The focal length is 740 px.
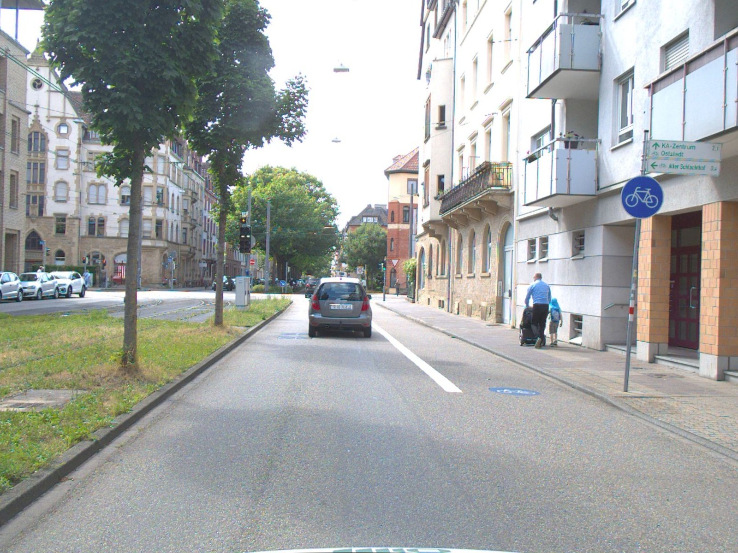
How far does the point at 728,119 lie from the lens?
1024 centimetres

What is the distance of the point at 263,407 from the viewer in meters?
8.67

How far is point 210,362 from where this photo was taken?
12.8 metres

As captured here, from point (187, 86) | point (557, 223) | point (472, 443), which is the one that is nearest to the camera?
point (472, 443)

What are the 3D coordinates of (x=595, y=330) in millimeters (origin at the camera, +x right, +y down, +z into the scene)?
(5405, 1230, 17938)

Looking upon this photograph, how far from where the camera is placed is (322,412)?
27.7ft

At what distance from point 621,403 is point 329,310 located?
10728mm

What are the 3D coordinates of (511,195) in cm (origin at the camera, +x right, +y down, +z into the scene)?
(498, -270, 2622)

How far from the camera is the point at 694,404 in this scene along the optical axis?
32.6 feet

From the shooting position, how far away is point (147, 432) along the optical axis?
23.7 feet

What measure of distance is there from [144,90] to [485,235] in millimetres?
22301

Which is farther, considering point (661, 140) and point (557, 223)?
point (557, 223)

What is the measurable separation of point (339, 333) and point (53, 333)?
7.68 meters

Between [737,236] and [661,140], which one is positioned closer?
[661,140]

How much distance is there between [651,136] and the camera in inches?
496

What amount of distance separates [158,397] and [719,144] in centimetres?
831

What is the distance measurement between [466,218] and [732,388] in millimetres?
23314

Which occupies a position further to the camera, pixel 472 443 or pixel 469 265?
pixel 469 265

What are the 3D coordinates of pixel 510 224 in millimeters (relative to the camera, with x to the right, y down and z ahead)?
(5134, -1819, 27159)

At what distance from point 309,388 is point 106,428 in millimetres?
3762

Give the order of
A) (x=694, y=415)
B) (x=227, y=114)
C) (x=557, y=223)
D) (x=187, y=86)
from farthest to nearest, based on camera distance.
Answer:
1. (x=557, y=223)
2. (x=227, y=114)
3. (x=187, y=86)
4. (x=694, y=415)

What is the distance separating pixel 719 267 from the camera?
12.5 m

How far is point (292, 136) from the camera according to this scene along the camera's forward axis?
19.2m
